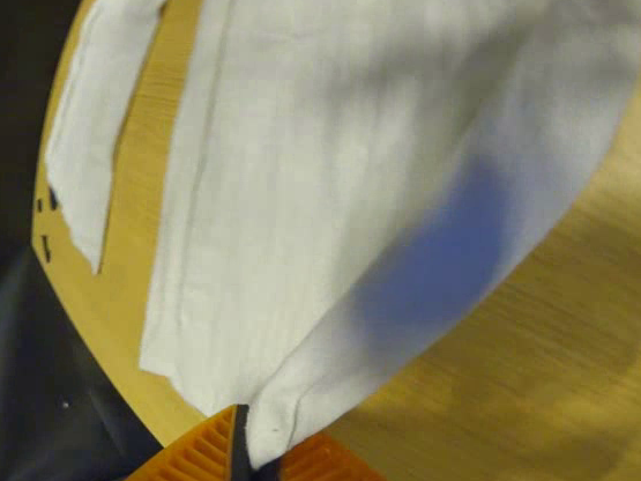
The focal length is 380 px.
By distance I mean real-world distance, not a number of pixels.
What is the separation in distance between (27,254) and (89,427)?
369 mm

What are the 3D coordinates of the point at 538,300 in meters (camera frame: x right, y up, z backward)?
(0.072, -0.021, -0.105)

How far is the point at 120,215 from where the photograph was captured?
27.2 centimetres

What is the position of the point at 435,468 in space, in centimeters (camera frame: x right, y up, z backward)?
(5.4, -10.7, -12.4)

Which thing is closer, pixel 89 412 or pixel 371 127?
pixel 371 127

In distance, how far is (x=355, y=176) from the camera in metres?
0.140

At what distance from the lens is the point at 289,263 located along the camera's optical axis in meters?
0.164

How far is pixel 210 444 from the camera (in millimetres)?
97

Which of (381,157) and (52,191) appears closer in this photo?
(381,157)

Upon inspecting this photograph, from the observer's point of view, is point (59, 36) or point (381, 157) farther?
point (59, 36)

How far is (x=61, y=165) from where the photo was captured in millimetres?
356

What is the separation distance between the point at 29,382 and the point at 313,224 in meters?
0.626

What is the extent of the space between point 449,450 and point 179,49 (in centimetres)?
30.2

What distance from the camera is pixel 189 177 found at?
207 mm

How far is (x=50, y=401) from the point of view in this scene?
1.476 ft

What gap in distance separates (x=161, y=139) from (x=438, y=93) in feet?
0.620

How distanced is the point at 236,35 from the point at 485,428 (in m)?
0.246

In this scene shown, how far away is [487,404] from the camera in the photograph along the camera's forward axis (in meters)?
0.114

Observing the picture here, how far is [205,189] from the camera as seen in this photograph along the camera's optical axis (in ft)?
0.651

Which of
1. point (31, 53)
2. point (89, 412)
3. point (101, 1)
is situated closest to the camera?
point (101, 1)

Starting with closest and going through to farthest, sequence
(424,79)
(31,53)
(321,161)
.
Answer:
(424,79), (321,161), (31,53)

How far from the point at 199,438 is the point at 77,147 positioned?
0.365 metres

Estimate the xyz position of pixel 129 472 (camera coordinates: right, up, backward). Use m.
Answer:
(-0.309, -0.465, -0.460)
